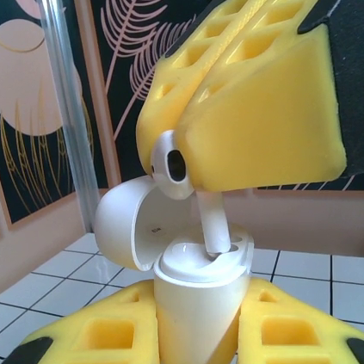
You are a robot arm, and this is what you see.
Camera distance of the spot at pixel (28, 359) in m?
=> About 0.061 metres
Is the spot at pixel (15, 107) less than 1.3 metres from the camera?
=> Yes
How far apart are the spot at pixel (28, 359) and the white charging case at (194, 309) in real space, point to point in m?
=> About 0.032 metres
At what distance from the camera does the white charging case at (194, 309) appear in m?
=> About 0.072 metres
